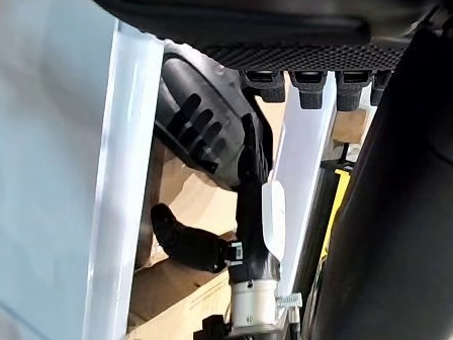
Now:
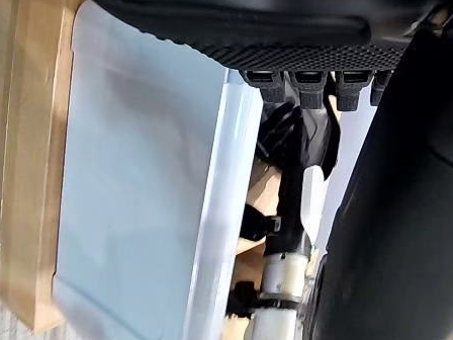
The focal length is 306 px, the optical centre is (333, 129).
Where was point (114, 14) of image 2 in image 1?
on the gripper
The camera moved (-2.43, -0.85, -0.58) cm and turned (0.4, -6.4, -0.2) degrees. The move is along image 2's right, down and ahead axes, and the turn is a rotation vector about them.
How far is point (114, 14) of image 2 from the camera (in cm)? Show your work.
Same point in image 1: it moves with the camera, so can't triangulate
Estimated depth ≈ 6.0 cm
